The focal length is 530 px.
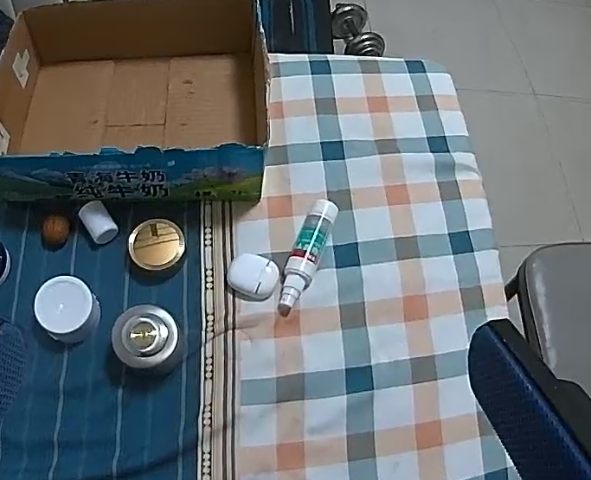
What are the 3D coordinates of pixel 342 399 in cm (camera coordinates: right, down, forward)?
(5.0, 16.5, 53.5)

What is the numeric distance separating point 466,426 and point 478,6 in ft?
6.158

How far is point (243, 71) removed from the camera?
27.74 inches

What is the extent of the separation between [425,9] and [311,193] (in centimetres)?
156.5

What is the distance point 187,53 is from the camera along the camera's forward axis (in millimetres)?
696

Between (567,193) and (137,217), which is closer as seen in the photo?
(137,217)

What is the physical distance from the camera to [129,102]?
0.666 metres

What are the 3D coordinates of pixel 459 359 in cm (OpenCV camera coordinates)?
(18.1, 13.4, 56.1)

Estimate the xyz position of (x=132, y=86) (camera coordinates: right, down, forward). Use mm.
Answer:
(-219, -206, 677)

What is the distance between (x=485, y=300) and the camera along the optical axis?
1.948ft

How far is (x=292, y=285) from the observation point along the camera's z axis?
0.566 m

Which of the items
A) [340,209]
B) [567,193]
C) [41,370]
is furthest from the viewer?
[567,193]

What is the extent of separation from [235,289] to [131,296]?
0.113m

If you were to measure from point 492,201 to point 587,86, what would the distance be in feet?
2.561

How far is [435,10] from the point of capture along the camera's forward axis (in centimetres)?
187.6

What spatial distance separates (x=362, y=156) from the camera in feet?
2.182

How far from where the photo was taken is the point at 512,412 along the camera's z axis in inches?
3.82

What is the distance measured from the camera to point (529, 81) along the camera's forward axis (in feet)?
5.812

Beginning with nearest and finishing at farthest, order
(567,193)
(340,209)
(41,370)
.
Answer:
(41,370) < (340,209) < (567,193)

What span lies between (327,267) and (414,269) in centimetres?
10.2

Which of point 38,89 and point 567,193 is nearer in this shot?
point 38,89

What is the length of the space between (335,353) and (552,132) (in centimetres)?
148.6
